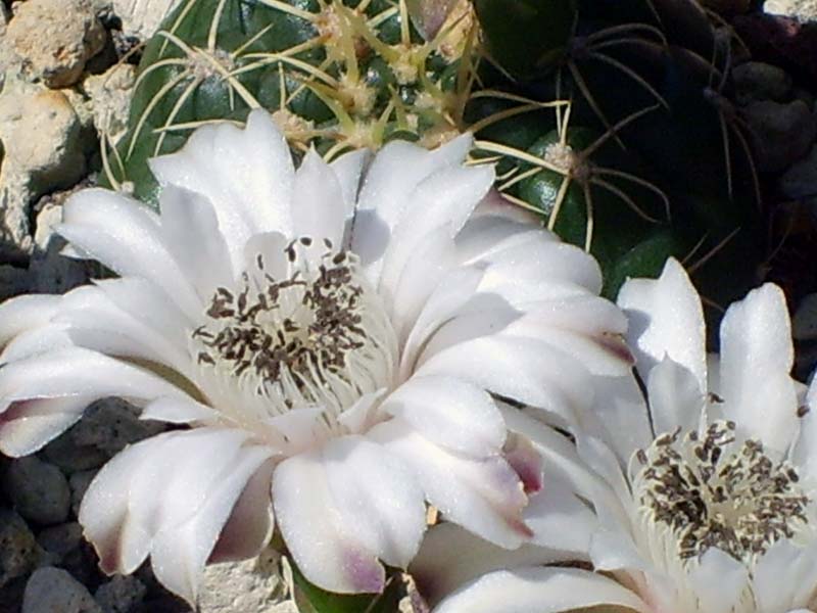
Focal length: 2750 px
### Quick sanity check: the flower center at column 300, row 331 more than 0.36 m out from the camera? Answer yes or no.
no

### Determine whether the pebble at column 112, row 426 or the white petal at column 167, row 502 is closer to the camera. Answer in a sentence.
Of the pebble at column 112, row 426 and the white petal at column 167, row 502, the camera is closer to the white petal.

### Tell me the distance between the flower center at column 300, row 331 and the pebble at column 112, row 426. Report lengths in meters. Answer in a sentence.
The vector from the flower center at column 300, row 331 to the pebble at column 112, row 426 has a length of 0.072 m.

### Camera-to-spot at column 336, row 331 range? Report lengths in meters. Answer in a sentence.
The camera is separated from the spot at column 336, row 331 by 0.213 m.

### How far back from the lens is the spot at column 100, row 111? Report lengths in meters. Answer in a sentence.
The spot at column 100, row 111 has a depth from the camera of 0.307 m.

